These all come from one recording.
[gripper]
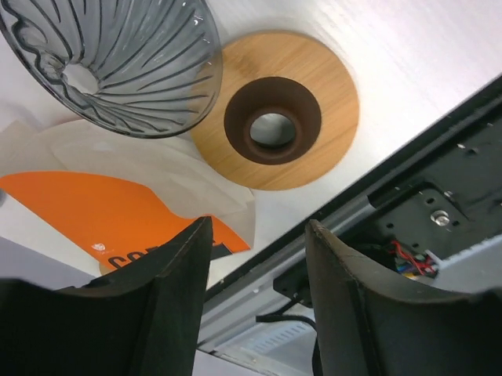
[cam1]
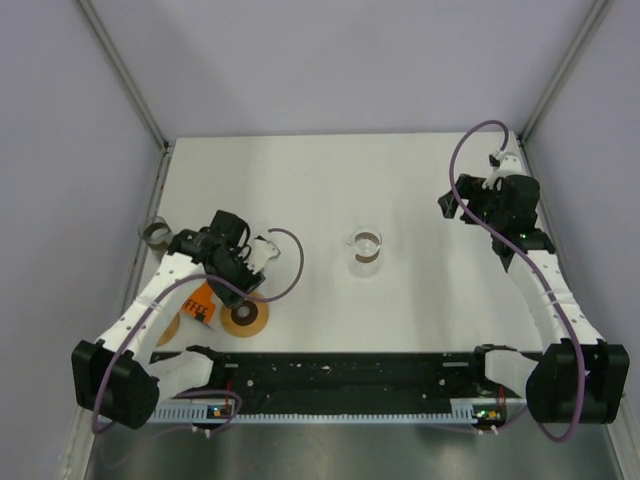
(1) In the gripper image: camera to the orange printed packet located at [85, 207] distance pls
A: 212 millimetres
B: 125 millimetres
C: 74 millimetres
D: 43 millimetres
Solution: A
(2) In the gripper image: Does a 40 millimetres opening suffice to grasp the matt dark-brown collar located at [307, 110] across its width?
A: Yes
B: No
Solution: B
